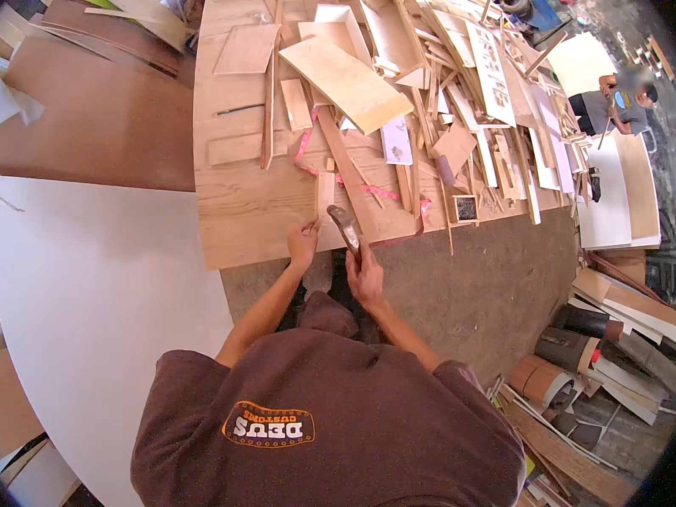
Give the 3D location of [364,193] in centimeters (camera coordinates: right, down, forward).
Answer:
(7.8, -17.4, 73.4)

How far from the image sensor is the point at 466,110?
2.602ft

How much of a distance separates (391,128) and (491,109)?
376 mm

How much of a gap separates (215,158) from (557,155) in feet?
4.395

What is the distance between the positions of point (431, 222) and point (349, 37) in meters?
0.724

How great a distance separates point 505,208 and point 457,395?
846 mm

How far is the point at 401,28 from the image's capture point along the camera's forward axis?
65.3 cm

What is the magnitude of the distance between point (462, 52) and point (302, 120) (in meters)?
0.683

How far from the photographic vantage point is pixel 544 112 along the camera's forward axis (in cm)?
77.0

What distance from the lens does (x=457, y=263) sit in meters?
1.722

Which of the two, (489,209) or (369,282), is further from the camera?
(489,209)

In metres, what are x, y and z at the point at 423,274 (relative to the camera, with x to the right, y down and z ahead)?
(0.581, 0.147, 1.692)

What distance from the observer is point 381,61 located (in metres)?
0.637

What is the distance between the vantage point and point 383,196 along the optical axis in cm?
76.2

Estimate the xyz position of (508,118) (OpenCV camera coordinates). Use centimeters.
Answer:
(62.3, -47.3, 68.8)

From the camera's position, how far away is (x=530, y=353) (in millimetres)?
1811

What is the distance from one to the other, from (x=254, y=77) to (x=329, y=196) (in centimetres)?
46.2

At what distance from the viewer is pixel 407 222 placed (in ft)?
2.562

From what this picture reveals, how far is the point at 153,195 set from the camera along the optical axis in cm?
95.9
